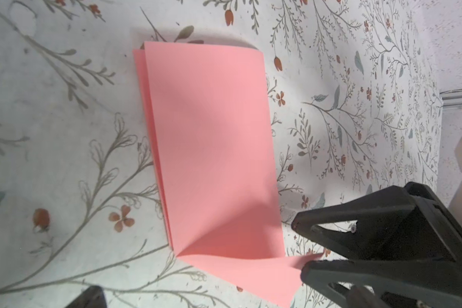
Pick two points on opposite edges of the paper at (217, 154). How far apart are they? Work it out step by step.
Actual size ≈ 17.2 cm
Endpoints: (186, 44), (257, 295)
Size in the image = √((257 − 186)² + (295 − 44)²) = 261 px
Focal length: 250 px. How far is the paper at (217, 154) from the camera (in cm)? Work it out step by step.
Depth = focal length × actual size / size in the image = 250 × 17.2 / 261 = 16.5 cm
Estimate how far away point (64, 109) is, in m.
0.110
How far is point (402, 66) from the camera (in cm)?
44.2
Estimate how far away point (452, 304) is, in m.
0.126
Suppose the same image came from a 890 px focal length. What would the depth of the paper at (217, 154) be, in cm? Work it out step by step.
Depth = focal length × actual size / size in the image = 890 × 17.2 / 261 = 58.7 cm
